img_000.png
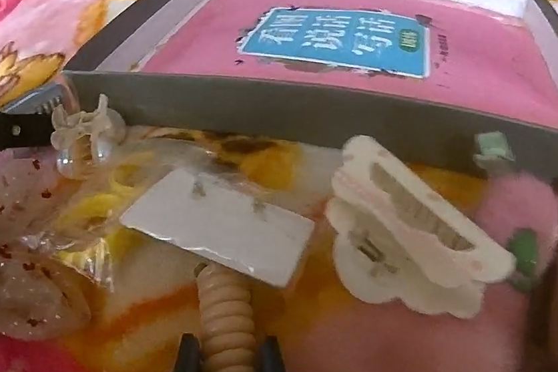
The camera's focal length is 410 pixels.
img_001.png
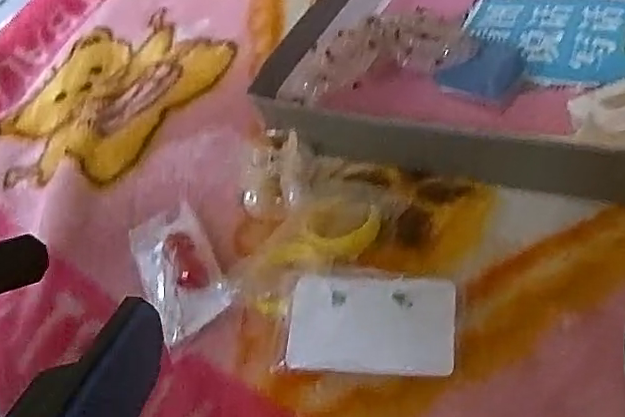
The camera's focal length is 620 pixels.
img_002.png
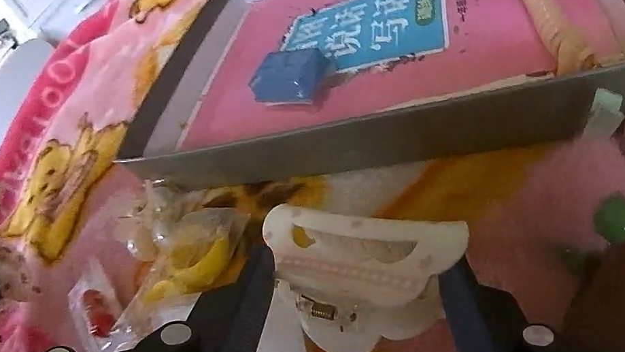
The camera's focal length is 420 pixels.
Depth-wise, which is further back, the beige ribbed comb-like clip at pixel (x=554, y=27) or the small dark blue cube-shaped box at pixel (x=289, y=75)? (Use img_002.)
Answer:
small dark blue cube-shaped box
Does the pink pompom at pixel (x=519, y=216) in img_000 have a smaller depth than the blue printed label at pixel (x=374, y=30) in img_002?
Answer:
yes
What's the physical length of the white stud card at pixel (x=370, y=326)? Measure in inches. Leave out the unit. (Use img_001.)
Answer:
3
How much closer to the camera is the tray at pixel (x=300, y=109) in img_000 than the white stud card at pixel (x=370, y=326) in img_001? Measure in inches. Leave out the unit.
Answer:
2
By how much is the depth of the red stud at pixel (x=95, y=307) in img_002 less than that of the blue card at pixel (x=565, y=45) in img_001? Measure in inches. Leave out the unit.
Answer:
6
